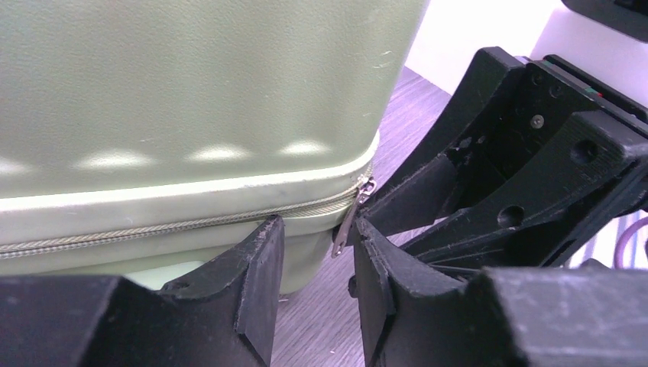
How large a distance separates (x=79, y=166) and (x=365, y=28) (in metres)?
0.10

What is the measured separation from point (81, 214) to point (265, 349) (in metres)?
0.07

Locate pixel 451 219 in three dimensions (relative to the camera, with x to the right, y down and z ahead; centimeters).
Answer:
(5.7, 1.5, 14.5)

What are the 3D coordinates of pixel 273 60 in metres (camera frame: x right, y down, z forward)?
(-0.015, -0.037, 0.098)

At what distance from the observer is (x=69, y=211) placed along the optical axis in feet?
0.35

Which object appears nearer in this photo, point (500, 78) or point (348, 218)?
point (500, 78)

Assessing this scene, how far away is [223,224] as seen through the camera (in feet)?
0.45

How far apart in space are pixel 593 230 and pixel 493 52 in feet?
0.29

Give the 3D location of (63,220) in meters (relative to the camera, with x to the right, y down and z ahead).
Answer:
(-0.087, 0.012, 0.108)

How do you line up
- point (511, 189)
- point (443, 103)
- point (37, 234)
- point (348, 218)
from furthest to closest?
point (443, 103)
point (348, 218)
point (511, 189)
point (37, 234)

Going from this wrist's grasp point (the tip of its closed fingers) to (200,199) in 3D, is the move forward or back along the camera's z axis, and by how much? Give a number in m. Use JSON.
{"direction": "back", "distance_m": 0.030}

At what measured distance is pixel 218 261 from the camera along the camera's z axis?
0.09m

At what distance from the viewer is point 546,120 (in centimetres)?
13.6

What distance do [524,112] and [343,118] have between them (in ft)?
0.27

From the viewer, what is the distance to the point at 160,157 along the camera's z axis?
0.350 feet

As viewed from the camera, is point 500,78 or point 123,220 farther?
point 500,78

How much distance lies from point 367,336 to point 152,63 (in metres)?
0.10

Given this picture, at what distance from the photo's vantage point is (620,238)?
404 millimetres

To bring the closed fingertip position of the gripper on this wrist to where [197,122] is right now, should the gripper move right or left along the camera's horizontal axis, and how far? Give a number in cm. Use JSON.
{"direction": "left", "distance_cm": 3.7}

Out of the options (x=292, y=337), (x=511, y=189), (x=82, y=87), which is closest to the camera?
(x=82, y=87)

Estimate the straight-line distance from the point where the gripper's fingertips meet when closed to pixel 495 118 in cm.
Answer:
9.6

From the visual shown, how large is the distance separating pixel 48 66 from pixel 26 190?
44 millimetres

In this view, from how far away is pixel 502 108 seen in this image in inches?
5.93

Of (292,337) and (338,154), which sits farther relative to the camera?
(292,337)

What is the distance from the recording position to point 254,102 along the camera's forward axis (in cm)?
10.5

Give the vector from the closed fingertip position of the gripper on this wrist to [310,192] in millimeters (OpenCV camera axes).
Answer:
(-3, -15, -9)

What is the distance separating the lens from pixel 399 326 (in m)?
0.06
